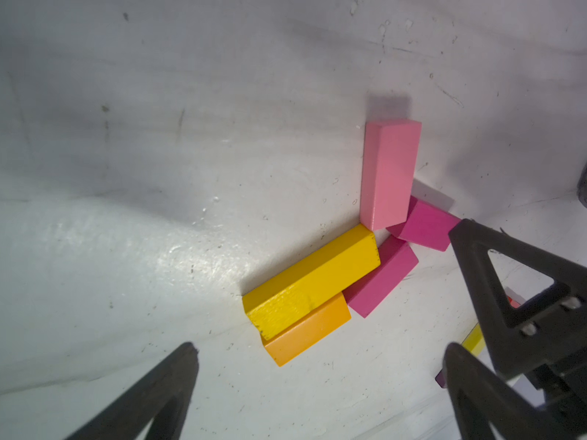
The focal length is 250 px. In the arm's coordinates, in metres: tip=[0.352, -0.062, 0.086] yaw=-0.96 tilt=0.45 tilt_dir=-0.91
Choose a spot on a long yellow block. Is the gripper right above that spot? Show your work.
Long yellow block: pixel (310, 281)
Going straight down, the gripper lands at: (275, 259)
Error right in the picture ≈ 0.017 m
Error up in the picture ≈ -0.012 m
Picture right, in the arm's axes = (cos(yaw), sin(yaw)) = (cos(-0.96), sin(-0.96)) = (0.574, -0.819)
Picture up, in the arm's axes = (-sin(yaw), cos(yaw)) = (0.819, 0.574)
Move = error right × picture right + error up × picture up = 0.017 × (0.574, -0.819) + (-0.012) × (0.819, 0.574) = (0.000, -0.021) m
Goal = tip + move = (0.352, -0.062) + (0.000, -0.021) = (0.352, -0.083) m
Length of the move = √(0.000² + (-0.021)²) = 0.021 m
Lined up (within 0.02 m)? 0.021 ≥ 0.02, so no
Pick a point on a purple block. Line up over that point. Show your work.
Purple block: pixel (428, 225)
Going straight down, the gripper lands at: (275, 259)
Error right in the picture ≈ 0.107 m
Error up in the picture ≈ 0.005 m
Picture right, in the arm's axes = (cos(yaw), sin(yaw)) = (cos(-0.96), sin(-0.96)) = (0.574, -0.819)
Picture up, in the arm's axes = (-sin(yaw), cos(yaw)) = (0.819, 0.574)
Move = error right × picture right + error up × picture up = 0.107 × (0.574, -0.819) + 0.005 × (0.819, 0.574) = (0.066, -0.085) m
Goal = tip + move = (0.352, -0.062) + (0.066, -0.085) = (0.418, -0.147) m
Length of the move = √(0.066² + (-0.085)²) = 0.108 m
Already lined up (within 0.02 m)? 0.108 ≥ 0.02, so no
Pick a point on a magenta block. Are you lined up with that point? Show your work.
Magenta block: pixel (369, 290)
Going straight down, the gripper lands at: (275, 259)
Error right in the picture ≈ 0.062 m
Error up in the picture ≈ -0.036 m
Picture right, in the arm's axes = (cos(yaw), sin(yaw)) = (cos(-0.96), sin(-0.96)) = (0.574, -0.819)
Picture up, in the arm's axes = (-sin(yaw), cos(yaw)) = (0.819, 0.574)
Move = error right × picture right + error up × picture up = 0.062 × (0.574, -0.819) + (-0.036) × (0.819, 0.574) = (0.006, -0.071) m
Goal = tip + move = (0.352, -0.062) + (0.006, -0.071) = (0.358, -0.133) m
Length of the move = √(0.006² + (-0.071)²) = 0.071 m
Lined up (within 0.02 m)? 0.071 ≥ 0.02, so no
